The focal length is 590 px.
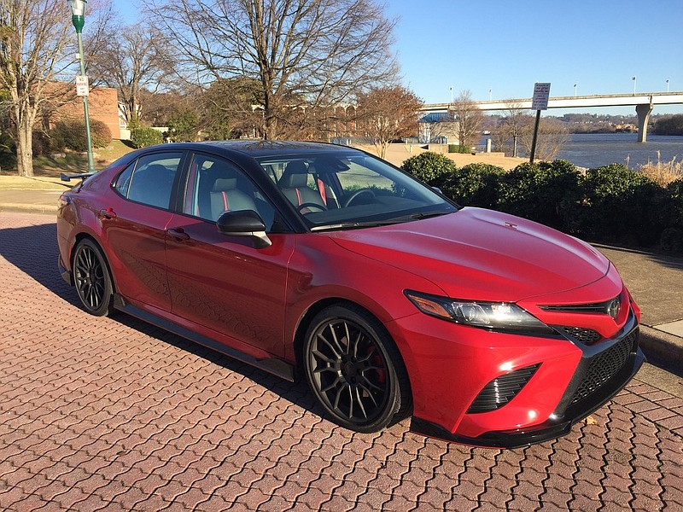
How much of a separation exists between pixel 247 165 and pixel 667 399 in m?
3.22

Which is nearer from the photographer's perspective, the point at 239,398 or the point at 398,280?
the point at 398,280

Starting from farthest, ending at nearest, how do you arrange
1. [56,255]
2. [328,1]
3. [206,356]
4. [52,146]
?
[52,146], [328,1], [56,255], [206,356]

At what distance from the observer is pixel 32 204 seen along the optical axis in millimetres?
13711

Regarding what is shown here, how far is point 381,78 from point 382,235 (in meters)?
12.7

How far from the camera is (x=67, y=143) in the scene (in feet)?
124

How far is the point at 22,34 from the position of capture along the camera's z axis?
21938mm

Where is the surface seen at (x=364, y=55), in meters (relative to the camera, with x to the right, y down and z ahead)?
(0.57, -5.06, 14.98)

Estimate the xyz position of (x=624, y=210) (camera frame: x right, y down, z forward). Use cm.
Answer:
(371, -60, 778)

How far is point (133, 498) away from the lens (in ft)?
9.47

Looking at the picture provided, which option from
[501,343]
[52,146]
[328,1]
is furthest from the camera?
[52,146]

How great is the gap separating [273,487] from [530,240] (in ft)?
7.03

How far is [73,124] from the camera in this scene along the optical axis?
38.1 metres

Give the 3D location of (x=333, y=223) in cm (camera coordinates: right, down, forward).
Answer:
(-5, -21, 379)

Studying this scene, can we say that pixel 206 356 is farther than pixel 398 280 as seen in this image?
Yes

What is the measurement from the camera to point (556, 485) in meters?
2.97

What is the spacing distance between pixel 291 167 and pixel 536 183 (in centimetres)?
556

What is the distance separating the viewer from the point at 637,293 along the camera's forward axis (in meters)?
5.65

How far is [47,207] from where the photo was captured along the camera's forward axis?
1330cm

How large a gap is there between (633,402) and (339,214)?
7.45ft

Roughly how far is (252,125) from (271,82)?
123cm

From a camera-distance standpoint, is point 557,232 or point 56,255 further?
point 56,255

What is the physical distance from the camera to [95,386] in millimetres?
4211
